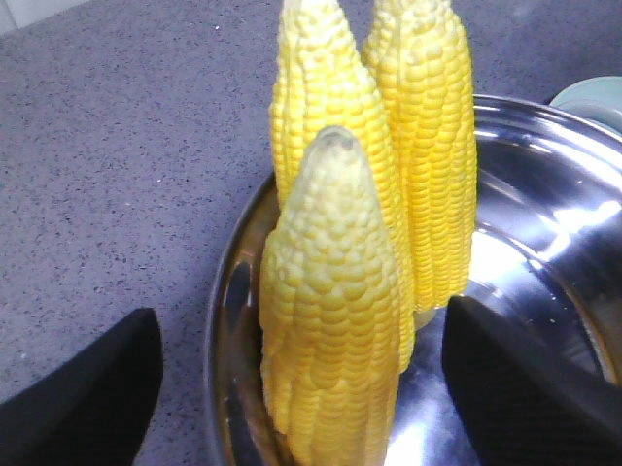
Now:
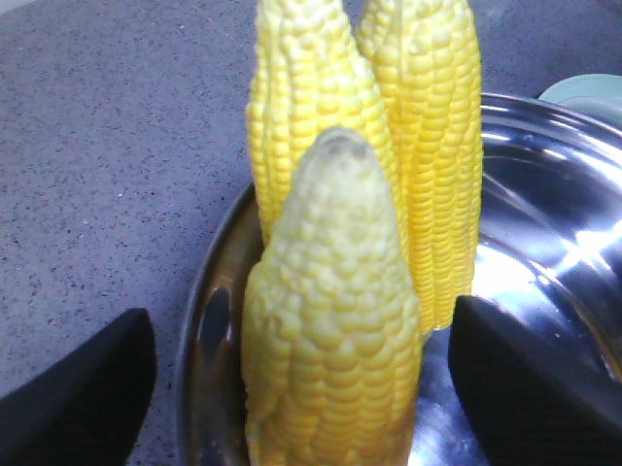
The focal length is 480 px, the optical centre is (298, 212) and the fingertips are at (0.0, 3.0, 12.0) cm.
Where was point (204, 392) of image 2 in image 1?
[228, 349]
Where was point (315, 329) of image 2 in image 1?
[313, 278]
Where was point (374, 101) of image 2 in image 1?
[374, 104]
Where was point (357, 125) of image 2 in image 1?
[358, 123]
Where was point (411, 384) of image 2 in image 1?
[389, 329]
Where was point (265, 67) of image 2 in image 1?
[285, 75]
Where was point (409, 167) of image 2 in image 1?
[408, 160]
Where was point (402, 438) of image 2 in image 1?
[385, 376]
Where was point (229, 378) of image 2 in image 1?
[249, 333]
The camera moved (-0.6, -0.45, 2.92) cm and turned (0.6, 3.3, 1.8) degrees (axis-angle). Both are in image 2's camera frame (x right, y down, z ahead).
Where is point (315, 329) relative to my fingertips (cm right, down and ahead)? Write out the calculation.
Match in image 1: (313, 278)
Lens distortion: small
With the camera's turn undone = (313, 278) rotated by (-0.6, -3.3, -1.8) degrees = (287, 283)
Disparity in y = 283 - 329 = -46 px
Pixels from centre = 283 - 212 = 71 px
Depth = (focal length * move down - pixels from centre * move ahead) / disparity = (480 * (-0.45) - 71 * 2.92) / (-46) = (-216 - 207.32) / (-46) = -423.32 / (-46) = 9.2 cm
Right of the camera = (x - centre x) * depth / focal length = (315 - 298) * 9.2 / 480 = 0.3 cm
Down from the camera = (y - centre y) * depth / focal length = (329 - 212) * 9.2 / 480 = 2.2 cm
From the fingertips = (right, down, depth) - fingertips = (0.3, 2.2, 9.2) - (0.0, 3.0, 12.0) = (0.3, -0.8, -2.8) cm
Is that point where the fingertips would close? maybe
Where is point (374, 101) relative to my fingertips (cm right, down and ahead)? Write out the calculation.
Match in image 1: (374, 104)
Lens distortion: small
With the camera's turn undone = (374, 104) rotated by (-0.6, -3.3, -1.8) degrees = (342, 108)
Disparity in x = 342 - 374 = -32 px
Pixels from centre = 342 - 298 = 44 px
Depth = (focal length * move right - pixels from centre * move ahead) / disparity = (480 * (-0.6) - 44 * 2.92) / (-32) = (-288 - 128.48) / (-32) = -416.48 / (-32) = 13.0 cm
Right of the camera = (x - centre x) * depth / focal length = (374 - 298) * 13.0 / 480 = 2.1 cm
Down from the camera = (y - centre y) * depth / focal length = (101 - 212) * 13.0 / 480 = -3.0 cm
From the fingertips = (right, down, depth) - fingertips = (2.1, -3.0, 13.0) - (0.0, 3.0, 12.0) = (2.1, -6.0, 1.0) cm
Is that point where the fingertips would close? no
